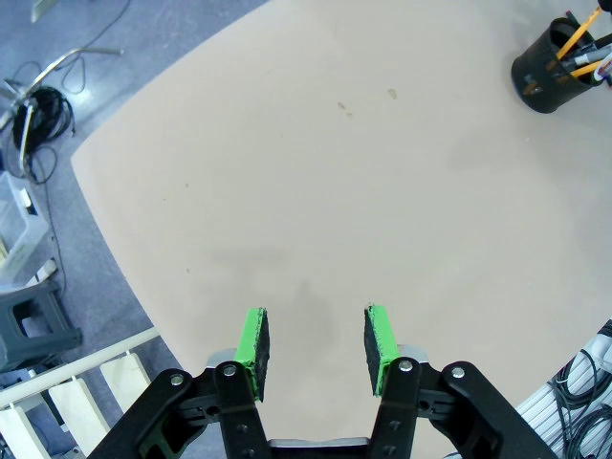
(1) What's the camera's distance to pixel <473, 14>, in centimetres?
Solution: 34.0 centimeters.
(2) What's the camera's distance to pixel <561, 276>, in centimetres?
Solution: 33.6 centimeters.
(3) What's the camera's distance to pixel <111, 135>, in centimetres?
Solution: 37.6 centimeters.
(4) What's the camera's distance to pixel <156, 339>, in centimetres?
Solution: 125.0 centimeters.
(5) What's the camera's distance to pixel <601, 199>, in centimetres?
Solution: 32.9 centimeters.
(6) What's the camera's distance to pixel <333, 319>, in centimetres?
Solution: 35.8 centimeters.
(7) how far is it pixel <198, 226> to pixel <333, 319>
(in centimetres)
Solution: Roughly 17.7 centimeters in a straight line.
